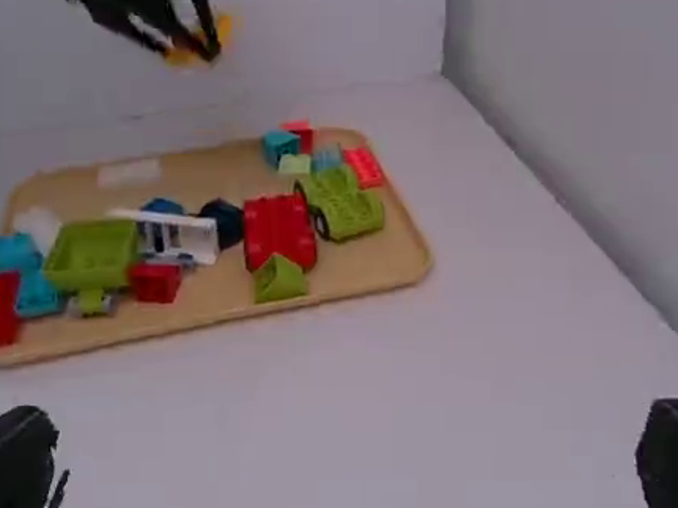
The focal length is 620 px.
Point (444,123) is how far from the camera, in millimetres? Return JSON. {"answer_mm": 740}
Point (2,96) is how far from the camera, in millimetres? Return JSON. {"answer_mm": 731}
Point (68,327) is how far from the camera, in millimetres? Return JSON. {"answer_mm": 496}
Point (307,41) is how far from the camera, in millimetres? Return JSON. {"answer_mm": 776}
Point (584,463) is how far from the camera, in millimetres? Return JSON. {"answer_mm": 397}
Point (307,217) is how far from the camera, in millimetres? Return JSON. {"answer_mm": 560}
